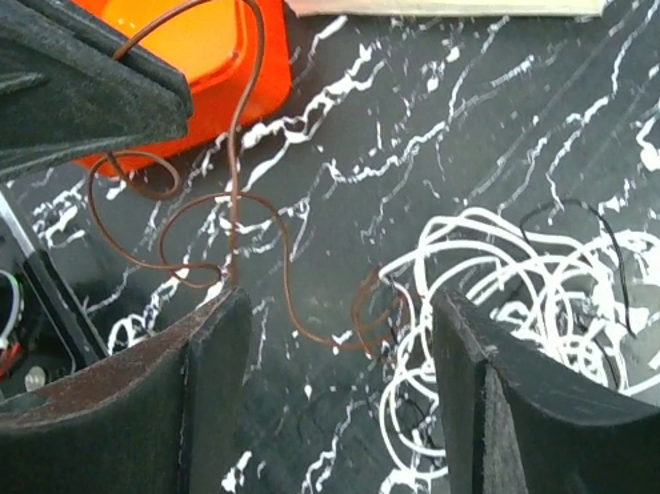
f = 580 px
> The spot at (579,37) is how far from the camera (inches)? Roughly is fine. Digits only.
12
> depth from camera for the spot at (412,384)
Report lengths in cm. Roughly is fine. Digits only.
31
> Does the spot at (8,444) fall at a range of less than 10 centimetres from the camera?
yes
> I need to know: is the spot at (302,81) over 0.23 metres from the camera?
yes
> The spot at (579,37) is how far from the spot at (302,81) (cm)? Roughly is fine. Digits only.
18
